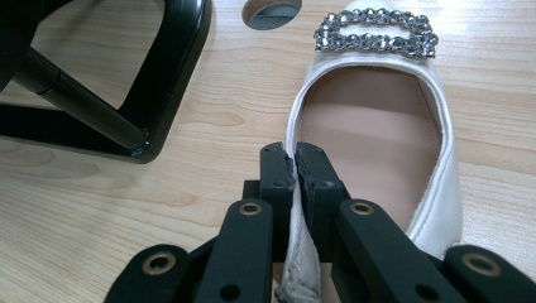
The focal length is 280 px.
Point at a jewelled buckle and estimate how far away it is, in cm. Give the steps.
Position in the image: (416, 47)
Endpoints: (319, 26), (437, 35)
Apparent size = sqrt((437 - 319)**2 + (35 - 26)**2) = 118 px
Physical size ~ 4.8 cm
Depth = focal length * physical size / apparent size = 280 * 4.8 / 118 = 11.4 cm
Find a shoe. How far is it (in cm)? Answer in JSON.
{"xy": [371, 114], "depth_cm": 16.0}
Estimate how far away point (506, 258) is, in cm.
12.1
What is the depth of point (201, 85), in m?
0.21
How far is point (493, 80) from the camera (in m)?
0.15
